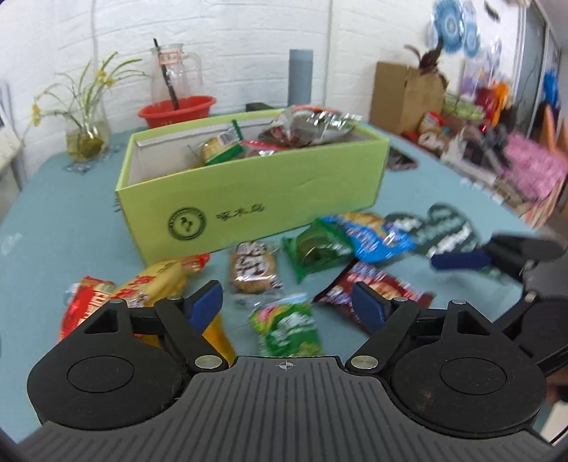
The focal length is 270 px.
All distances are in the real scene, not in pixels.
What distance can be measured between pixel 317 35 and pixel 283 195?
68.7 centimetres

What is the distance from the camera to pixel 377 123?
0.904m

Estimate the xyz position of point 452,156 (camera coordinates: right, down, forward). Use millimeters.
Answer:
(498, -202, 686)

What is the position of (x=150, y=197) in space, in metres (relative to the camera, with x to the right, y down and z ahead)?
(-0.112, -0.020, 0.193)

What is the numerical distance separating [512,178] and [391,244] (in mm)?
816

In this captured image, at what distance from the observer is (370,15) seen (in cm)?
67.1

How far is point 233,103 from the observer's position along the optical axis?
0.691 meters

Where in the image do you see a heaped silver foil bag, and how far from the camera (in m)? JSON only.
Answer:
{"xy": [312, 124], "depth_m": 0.293}

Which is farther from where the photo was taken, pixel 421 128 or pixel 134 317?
pixel 421 128

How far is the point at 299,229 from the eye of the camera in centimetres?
28.9

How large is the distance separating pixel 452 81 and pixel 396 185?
1.119 m

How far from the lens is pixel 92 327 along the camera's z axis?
0.218 feet

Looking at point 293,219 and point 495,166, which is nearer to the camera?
point 293,219

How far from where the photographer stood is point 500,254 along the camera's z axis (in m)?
0.162

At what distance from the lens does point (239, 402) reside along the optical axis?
0.045 m

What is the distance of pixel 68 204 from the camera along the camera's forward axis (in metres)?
0.317

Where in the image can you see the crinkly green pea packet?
(288,329)

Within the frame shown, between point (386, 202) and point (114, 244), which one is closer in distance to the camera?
point (114, 244)

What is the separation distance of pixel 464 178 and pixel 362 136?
0.911 ft
